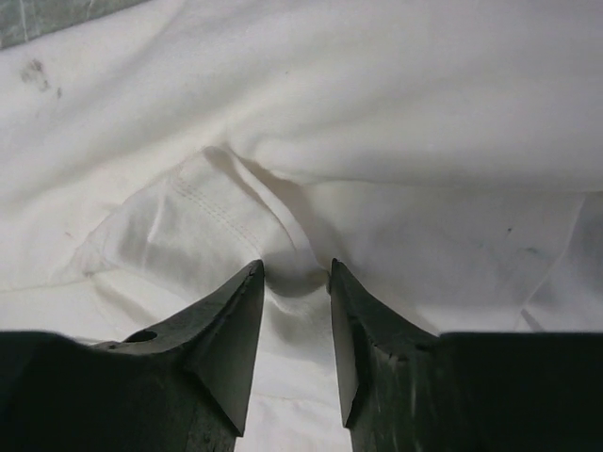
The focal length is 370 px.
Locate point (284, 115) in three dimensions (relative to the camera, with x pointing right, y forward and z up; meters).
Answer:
(-0.009, 0.130, 0.038)

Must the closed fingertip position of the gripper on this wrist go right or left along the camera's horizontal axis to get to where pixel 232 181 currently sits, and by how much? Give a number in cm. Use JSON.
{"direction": "left", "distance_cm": 2.5}

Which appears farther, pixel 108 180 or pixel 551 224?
pixel 108 180

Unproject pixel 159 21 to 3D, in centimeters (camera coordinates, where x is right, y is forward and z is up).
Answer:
(-5.5, 13.5, 7.5)

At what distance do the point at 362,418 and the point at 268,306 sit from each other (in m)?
0.10

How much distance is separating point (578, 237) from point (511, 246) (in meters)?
0.02

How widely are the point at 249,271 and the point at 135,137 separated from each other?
0.245ft

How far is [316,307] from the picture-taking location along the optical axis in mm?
157

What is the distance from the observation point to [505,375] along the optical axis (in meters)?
0.03

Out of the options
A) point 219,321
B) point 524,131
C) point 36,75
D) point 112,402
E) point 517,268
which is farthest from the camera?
point 36,75

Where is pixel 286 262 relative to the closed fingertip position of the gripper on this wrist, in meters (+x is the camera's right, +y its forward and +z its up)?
(-0.004, 0.000, 0.003)

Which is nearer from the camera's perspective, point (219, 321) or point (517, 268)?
point (219, 321)

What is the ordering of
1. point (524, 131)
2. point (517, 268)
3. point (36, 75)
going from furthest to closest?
point (36, 75) → point (517, 268) → point (524, 131)

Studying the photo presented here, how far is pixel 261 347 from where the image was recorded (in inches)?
6.83

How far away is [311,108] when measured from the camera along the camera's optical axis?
0.13m

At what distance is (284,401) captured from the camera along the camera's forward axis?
209 mm

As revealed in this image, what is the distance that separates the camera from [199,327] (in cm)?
8.2

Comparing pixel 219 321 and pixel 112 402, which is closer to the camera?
pixel 112 402

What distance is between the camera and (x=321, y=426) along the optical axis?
0.21 m

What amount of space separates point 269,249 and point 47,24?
0.426 feet

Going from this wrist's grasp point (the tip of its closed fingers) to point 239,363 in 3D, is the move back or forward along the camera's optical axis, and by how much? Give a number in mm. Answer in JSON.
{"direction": "back", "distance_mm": 49}

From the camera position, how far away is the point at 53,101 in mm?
159

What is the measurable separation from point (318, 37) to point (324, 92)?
0.061 ft

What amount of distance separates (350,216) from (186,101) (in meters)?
0.08

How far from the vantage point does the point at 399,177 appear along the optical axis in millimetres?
131

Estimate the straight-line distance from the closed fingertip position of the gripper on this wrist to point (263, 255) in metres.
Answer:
0.01

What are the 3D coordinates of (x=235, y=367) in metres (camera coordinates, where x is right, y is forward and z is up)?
(-0.019, 0.095, -0.037)
